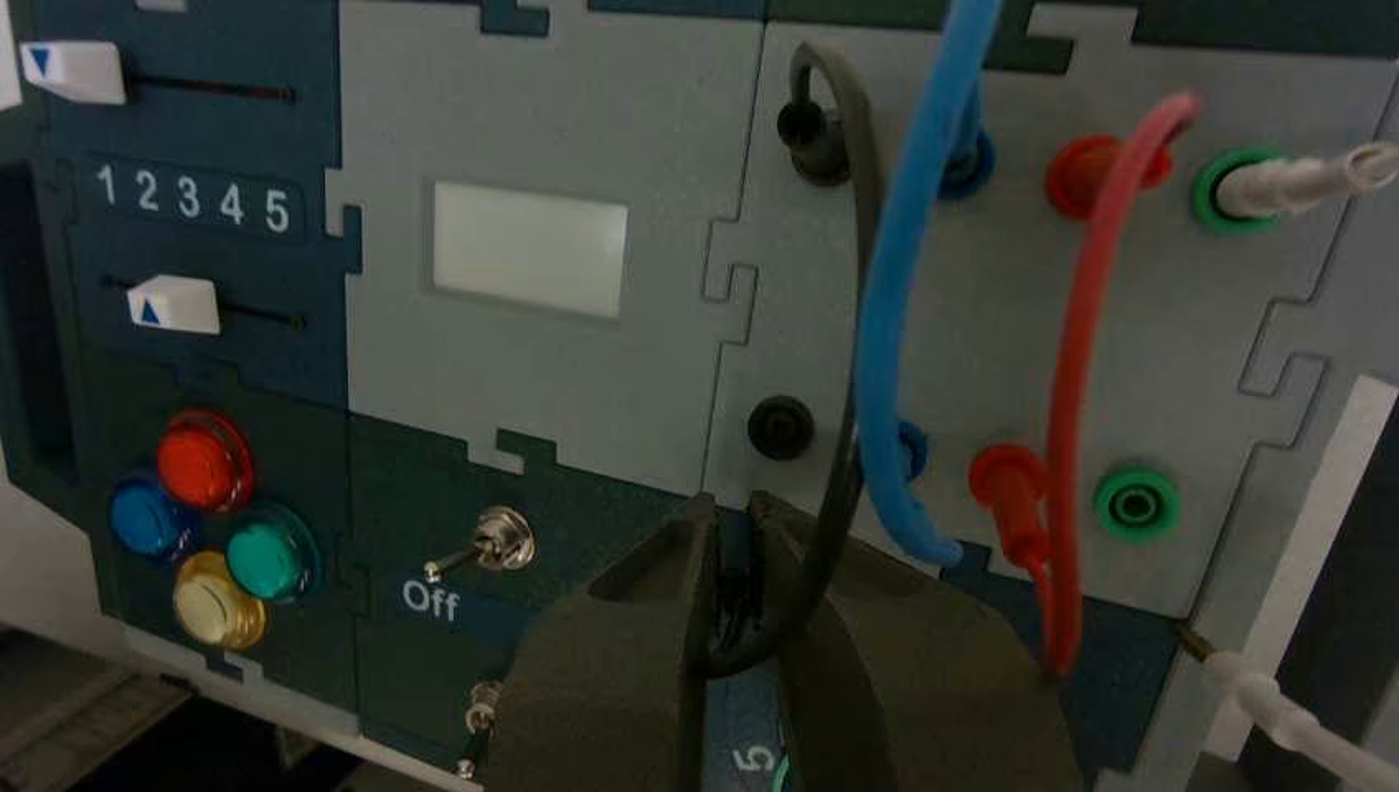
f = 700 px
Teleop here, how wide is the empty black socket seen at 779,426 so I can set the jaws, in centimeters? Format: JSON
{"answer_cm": 1.4}
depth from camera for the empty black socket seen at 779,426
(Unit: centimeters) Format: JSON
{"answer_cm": 14.7}
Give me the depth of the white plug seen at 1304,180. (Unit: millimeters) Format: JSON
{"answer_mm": 90}
